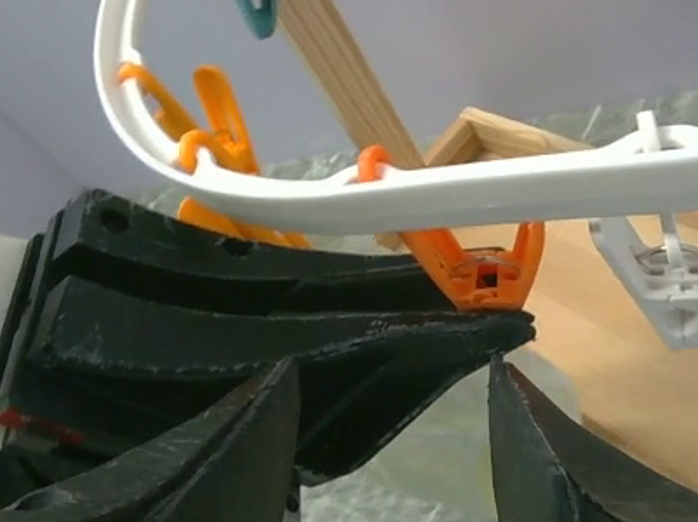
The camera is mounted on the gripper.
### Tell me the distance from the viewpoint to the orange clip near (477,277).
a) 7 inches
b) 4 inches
a

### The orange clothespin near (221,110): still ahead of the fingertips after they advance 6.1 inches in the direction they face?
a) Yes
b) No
b

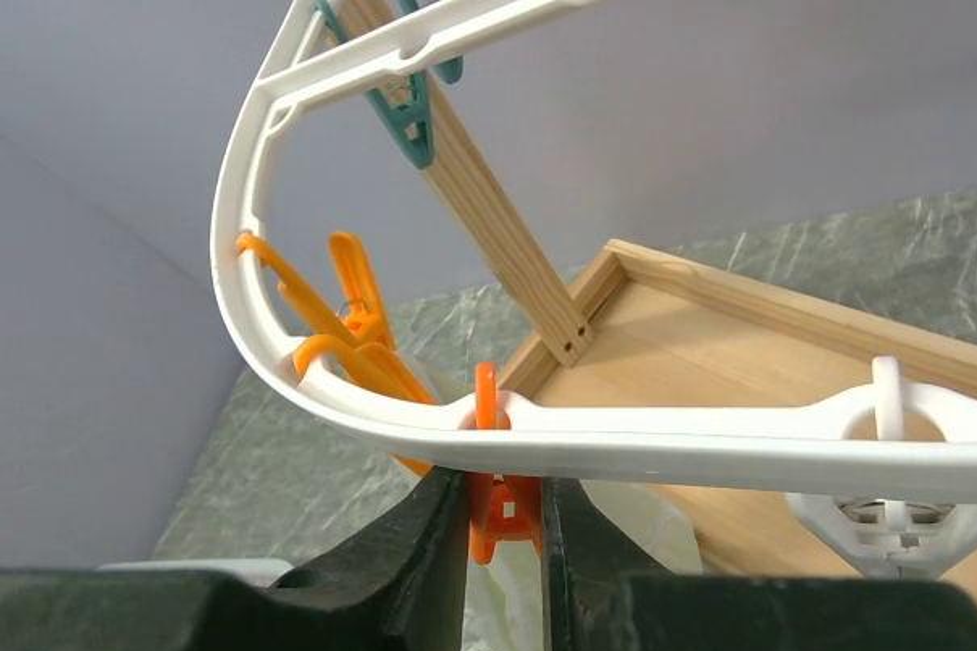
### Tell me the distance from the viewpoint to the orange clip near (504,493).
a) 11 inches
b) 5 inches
b

